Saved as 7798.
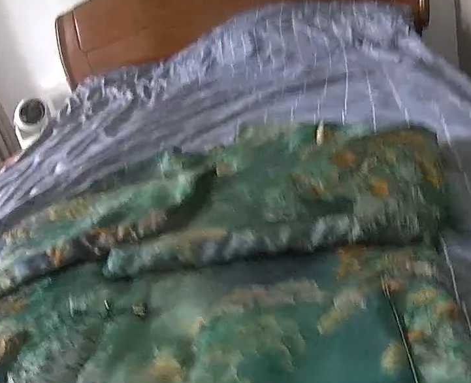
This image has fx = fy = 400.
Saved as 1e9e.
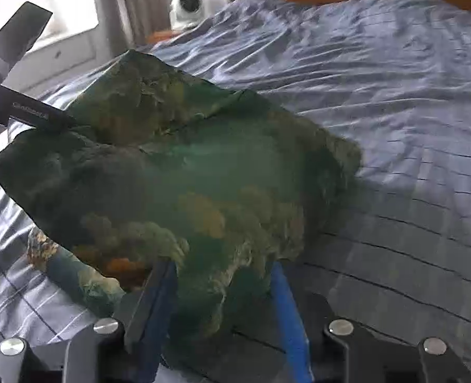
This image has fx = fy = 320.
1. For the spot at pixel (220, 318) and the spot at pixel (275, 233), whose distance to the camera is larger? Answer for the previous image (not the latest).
the spot at pixel (275, 233)
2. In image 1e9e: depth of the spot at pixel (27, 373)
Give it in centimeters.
6.0 centimeters
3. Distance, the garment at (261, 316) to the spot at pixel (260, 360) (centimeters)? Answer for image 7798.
4.5 centimeters
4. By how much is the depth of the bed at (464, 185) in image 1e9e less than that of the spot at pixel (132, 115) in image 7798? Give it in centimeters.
90.2 centimeters
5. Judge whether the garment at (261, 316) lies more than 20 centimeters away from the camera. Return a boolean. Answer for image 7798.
true
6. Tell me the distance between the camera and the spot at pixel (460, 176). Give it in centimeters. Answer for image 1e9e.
40.5 centimeters
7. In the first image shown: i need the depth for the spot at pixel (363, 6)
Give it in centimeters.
143.5 centimeters
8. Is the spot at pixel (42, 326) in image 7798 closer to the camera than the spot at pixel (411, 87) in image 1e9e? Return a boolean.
true
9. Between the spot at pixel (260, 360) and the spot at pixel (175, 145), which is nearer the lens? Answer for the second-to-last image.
the spot at pixel (260, 360)
